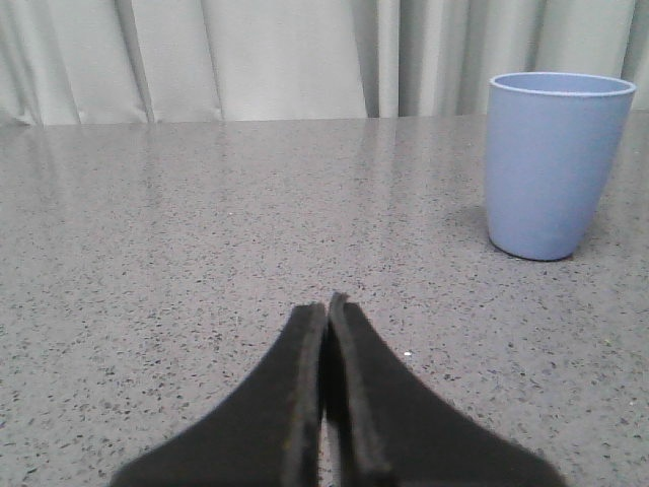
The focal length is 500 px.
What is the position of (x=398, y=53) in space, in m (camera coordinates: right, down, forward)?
(0.096, -0.222, 0.662)

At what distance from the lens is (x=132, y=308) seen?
0.269 meters

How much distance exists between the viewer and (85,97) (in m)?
0.638

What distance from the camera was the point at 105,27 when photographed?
602 millimetres

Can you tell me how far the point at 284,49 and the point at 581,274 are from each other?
46.8cm

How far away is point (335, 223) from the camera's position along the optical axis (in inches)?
14.45

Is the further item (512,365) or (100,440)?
(512,365)

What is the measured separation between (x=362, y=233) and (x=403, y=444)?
0.948 feet

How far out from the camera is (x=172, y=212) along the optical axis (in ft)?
1.279

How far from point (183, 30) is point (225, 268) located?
0.411 metres

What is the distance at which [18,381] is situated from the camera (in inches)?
8.66

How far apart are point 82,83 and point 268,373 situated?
0.651 metres

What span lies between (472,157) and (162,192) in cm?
30.3

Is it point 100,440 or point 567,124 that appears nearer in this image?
point 100,440

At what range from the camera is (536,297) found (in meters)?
0.276

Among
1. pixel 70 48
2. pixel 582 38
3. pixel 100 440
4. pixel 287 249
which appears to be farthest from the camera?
pixel 582 38

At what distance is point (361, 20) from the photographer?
0.645m

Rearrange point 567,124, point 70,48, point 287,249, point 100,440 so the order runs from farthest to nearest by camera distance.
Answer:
point 70,48, point 287,249, point 567,124, point 100,440

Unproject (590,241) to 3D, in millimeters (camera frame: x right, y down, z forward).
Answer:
(178, 14, 335)

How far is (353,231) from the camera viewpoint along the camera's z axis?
35.4 cm

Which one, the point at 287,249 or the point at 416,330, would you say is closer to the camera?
the point at 416,330

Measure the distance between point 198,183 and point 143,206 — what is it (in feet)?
0.202

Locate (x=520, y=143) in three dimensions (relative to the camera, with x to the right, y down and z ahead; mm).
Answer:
(109, -43, 280)
